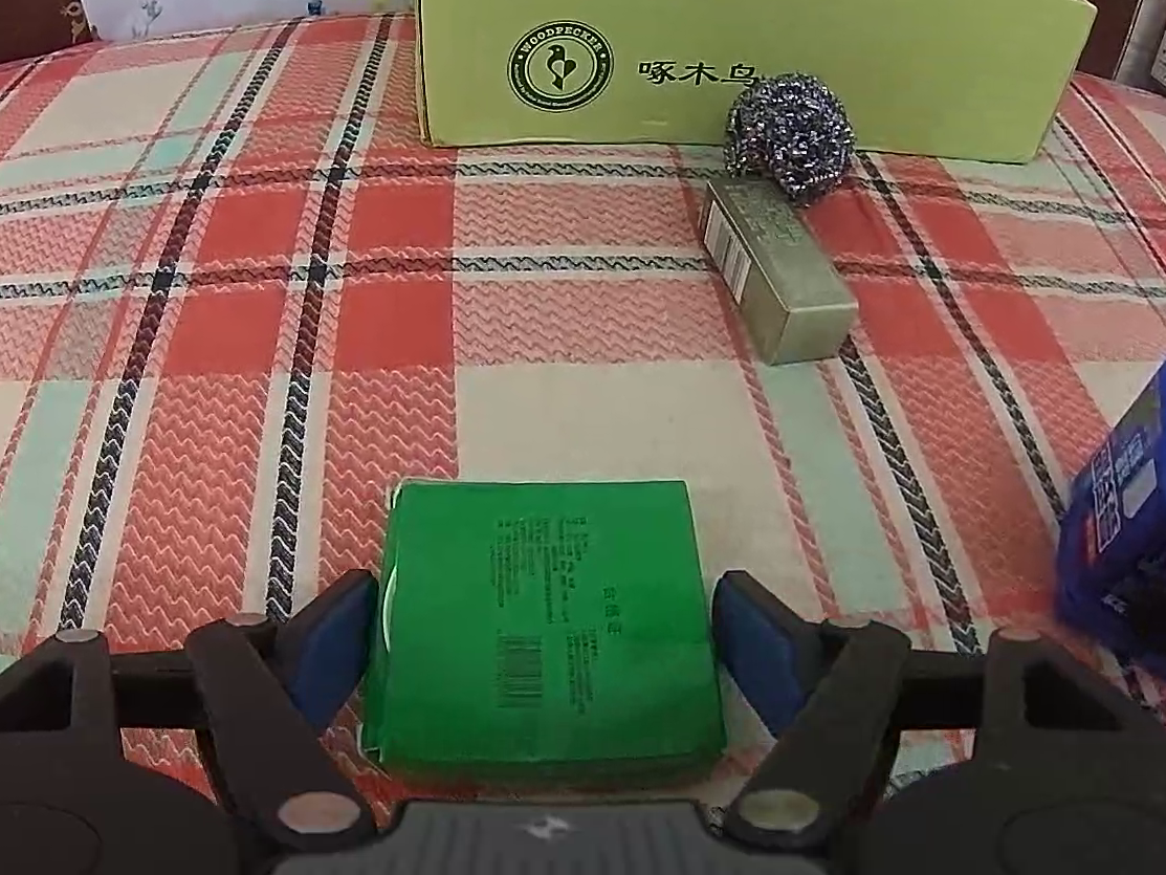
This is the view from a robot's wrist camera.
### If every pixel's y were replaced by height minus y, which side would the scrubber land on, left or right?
Right.

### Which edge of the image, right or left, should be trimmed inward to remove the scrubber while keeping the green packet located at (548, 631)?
Right.

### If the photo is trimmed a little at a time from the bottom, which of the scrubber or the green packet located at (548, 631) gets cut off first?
The green packet.

